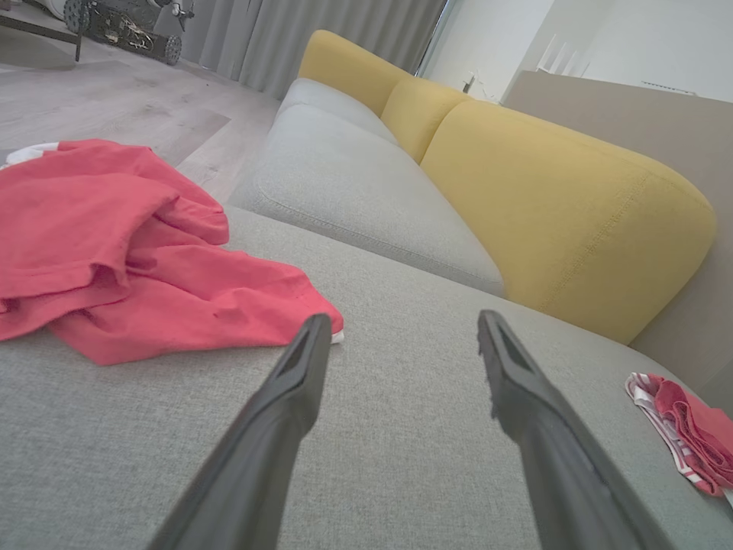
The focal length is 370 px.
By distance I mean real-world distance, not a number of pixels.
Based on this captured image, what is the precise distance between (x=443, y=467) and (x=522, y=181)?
0.841 m

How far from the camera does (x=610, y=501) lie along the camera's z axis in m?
0.051

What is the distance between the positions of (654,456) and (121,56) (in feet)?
10.491

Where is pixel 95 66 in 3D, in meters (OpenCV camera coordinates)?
(-1.400, -1.080, 2.040)

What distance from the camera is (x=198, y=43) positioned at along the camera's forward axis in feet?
10.680

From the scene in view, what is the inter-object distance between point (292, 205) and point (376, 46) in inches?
133.33

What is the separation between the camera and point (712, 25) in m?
1.147

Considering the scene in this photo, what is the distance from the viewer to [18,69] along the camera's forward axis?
156.8 centimetres

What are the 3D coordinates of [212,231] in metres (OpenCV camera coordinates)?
(-0.120, -0.034, 0.305)

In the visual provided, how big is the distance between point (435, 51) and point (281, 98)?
142.7 cm

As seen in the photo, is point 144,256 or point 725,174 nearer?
point 144,256

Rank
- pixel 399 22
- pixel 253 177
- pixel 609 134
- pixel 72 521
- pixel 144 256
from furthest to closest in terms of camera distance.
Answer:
pixel 399 22 > pixel 609 134 > pixel 253 177 > pixel 144 256 > pixel 72 521

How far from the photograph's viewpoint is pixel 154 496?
0.170 m

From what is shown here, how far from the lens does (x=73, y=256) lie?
221mm

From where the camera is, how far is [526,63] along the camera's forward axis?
68.92 inches

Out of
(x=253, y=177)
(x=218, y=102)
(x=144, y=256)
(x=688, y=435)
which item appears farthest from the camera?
(x=218, y=102)

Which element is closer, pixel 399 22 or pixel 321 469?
pixel 321 469

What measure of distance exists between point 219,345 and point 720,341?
91.3 centimetres

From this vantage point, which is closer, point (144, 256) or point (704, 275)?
point (144, 256)

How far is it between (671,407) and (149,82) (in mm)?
2722

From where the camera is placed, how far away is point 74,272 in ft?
0.700

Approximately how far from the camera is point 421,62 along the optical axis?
137.70 inches

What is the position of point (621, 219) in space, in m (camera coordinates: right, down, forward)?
(0.472, -0.104, 0.650)
